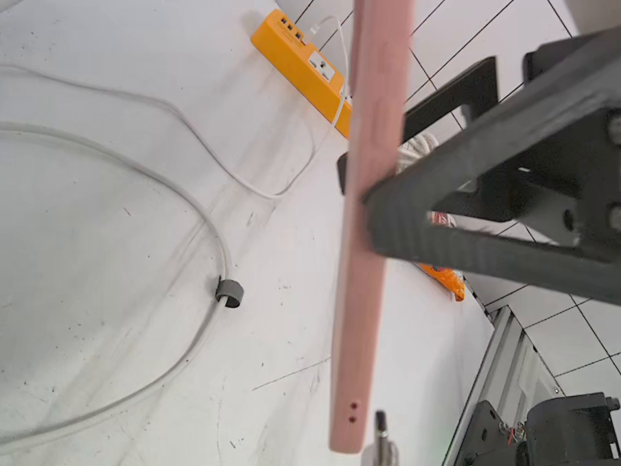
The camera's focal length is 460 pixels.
Question: How far back from the lens is point (x=554, y=349)?
A) 20 cm
B) 66 cm
C) 36 cm
D) 121 cm
Answer: B) 66 cm

Question: Can you tell how far point (x=421, y=194) is from the camera?
A) 11 cm
B) 6 cm
C) 3 cm
Answer: A) 11 cm

Question: I'd like to know which is nearer the camera: point (x=617, y=417) or point (x=88, y=326).
A) point (x=88, y=326)
B) point (x=617, y=417)
Answer: A) point (x=88, y=326)

Question: Answer this for the image: point (x=569, y=108) closer to the camera than point (x=187, y=328)?
A) No
B) Yes
Answer: B) Yes

Question: What distance separates point (x=617, y=417) from point (x=569, y=108)?
A) 4 cm
B) 8 cm
C) 17 cm
D) 34 cm
Answer: D) 34 cm

Question: distance camera point (x=86, y=308)
A) 29 cm
B) 58 cm
Answer: A) 29 cm

